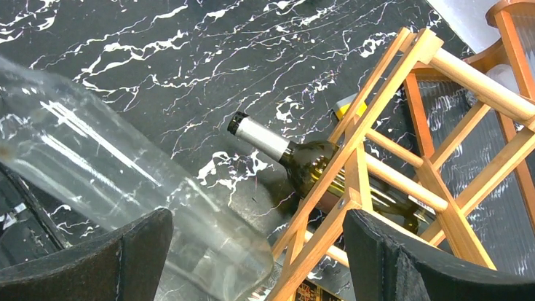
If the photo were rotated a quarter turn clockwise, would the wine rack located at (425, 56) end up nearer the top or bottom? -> bottom
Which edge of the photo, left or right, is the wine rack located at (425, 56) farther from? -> left
